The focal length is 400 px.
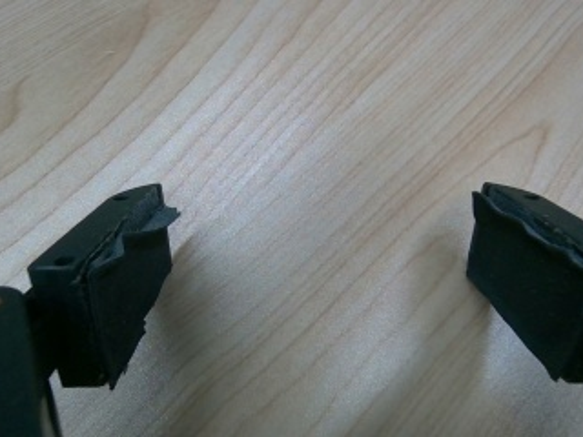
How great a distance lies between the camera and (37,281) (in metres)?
0.062

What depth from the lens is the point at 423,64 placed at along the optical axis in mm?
130

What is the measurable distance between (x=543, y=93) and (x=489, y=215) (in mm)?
69

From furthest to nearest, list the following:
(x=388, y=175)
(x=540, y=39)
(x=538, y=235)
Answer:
(x=540, y=39)
(x=388, y=175)
(x=538, y=235)

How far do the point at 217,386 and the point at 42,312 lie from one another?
0.138ft

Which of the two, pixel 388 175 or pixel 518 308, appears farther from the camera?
pixel 388 175

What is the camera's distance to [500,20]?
0.139 metres

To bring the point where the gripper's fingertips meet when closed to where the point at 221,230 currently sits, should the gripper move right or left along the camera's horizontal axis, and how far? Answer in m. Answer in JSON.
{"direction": "left", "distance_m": 0.029}

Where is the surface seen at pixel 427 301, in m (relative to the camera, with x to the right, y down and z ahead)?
(0.034, 0.021, 0.098)

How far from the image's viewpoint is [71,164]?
4.51 inches

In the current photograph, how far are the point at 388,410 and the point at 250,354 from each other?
34 mm

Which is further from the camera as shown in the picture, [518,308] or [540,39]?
[540,39]

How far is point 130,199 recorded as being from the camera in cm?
8.5

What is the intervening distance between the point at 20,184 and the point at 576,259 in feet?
0.437

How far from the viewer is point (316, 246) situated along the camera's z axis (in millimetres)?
104

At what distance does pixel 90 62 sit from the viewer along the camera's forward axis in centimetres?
13.1

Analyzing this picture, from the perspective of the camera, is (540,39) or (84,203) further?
(540,39)

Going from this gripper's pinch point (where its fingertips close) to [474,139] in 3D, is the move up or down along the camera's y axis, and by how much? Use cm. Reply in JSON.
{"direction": "up", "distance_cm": 2.6}

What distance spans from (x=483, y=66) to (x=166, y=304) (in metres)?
0.123

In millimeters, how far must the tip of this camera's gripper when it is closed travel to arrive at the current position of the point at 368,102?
42

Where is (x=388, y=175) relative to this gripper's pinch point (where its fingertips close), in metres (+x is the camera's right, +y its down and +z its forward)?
(0.018, -0.014, 0.001)

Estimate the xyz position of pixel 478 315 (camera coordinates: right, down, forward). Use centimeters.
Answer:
(4.6, 2.4, 9.6)

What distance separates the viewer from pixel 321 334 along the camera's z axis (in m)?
0.095

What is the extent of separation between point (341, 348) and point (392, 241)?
0.031 meters

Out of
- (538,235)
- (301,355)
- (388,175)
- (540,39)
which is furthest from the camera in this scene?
(540,39)

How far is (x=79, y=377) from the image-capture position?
6.7cm

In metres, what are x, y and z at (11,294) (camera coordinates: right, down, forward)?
(-0.045, 0.012, 0.063)
